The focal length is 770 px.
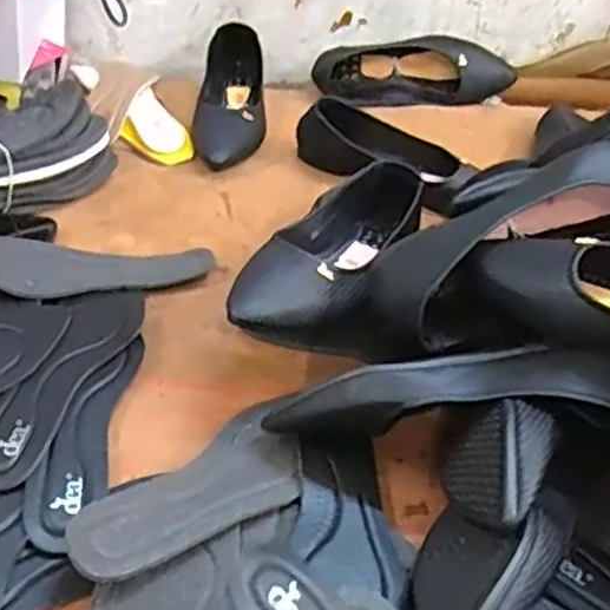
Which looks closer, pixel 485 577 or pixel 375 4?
pixel 485 577

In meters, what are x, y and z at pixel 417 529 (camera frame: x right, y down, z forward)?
(0.079, 0.160, 0.554)

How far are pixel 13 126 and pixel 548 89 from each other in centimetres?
69.0

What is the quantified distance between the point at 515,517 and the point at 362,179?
354 mm

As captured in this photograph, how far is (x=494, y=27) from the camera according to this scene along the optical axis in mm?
1035

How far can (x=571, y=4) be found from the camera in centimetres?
102.8

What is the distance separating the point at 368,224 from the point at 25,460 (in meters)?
0.373

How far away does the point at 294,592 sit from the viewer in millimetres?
393

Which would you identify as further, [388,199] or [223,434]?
[388,199]

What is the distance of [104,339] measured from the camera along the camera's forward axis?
63.2 cm

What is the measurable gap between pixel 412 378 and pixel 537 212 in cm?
16.9

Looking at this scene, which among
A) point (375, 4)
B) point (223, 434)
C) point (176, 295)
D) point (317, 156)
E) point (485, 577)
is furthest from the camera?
point (375, 4)

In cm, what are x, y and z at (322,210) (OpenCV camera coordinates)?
(1.5, -8.2, 67.7)

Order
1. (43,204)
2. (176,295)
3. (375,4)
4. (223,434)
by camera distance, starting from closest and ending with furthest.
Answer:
(223,434)
(176,295)
(43,204)
(375,4)

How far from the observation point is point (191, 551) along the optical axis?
19.28 inches

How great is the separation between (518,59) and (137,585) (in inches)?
34.23

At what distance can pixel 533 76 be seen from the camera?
105.7cm

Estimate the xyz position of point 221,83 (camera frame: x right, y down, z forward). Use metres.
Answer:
(-0.114, -0.300, 1.042)

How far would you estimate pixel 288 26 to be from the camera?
102.4 centimetres

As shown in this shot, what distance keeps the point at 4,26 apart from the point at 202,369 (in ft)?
1.275

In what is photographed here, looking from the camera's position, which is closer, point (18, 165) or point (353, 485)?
point (353, 485)

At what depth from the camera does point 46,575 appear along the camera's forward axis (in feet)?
1.587

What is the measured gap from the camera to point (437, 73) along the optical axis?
1038 millimetres
